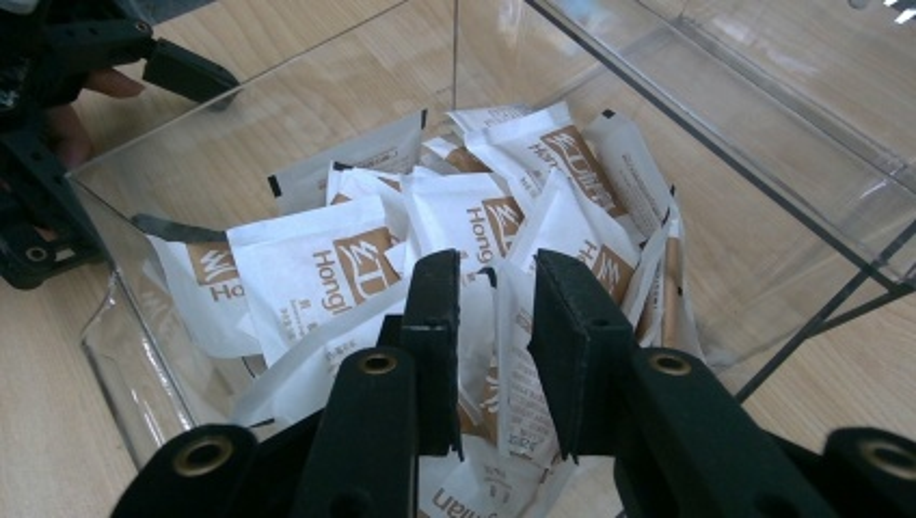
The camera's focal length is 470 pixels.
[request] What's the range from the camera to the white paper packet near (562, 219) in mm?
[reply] The photo places the white paper packet near (562, 219) at a depth of 154 mm.
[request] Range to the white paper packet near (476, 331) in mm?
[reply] From the lens, the white paper packet near (476, 331) is about 125 mm away.
